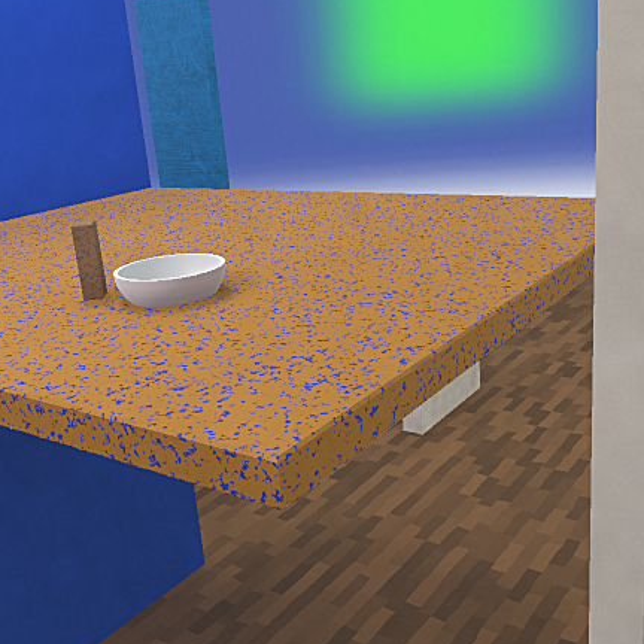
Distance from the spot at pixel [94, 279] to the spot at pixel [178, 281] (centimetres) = 9.8
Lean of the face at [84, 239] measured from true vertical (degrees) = 0
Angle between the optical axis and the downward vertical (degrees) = 73
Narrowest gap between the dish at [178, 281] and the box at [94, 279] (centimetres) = 1.6
